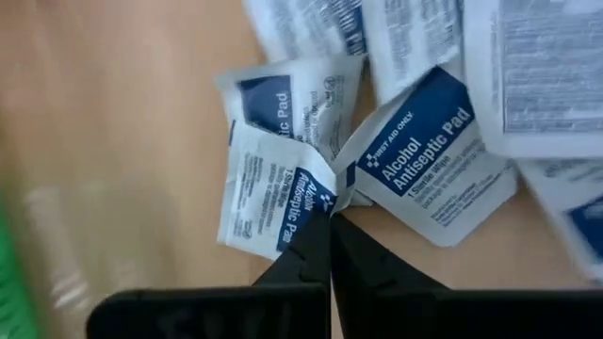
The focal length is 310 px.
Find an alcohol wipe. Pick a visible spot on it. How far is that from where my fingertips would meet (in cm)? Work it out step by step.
Where the fingertips would meet: pixel (332, 226), depth ~ 11.0 cm
Alcohol wipe: pixel (430, 174), depth ~ 8.9 cm
Ahead = object depth - fingertip depth = 8.9 - 11.0 = -2.1 cm
Right of the fingertips ~ 2.7 cm
Down from the fingertips ~ -1.8 cm
Straight-line distance = sqrt(ahead**2 + right**2 + down**2) = sqrt((-2.1)**2 + 2.7**2 + (-1.8)**2) = 3.9 cm
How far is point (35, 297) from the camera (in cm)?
13.5
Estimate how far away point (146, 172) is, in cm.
11.5
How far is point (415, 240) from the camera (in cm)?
9.9
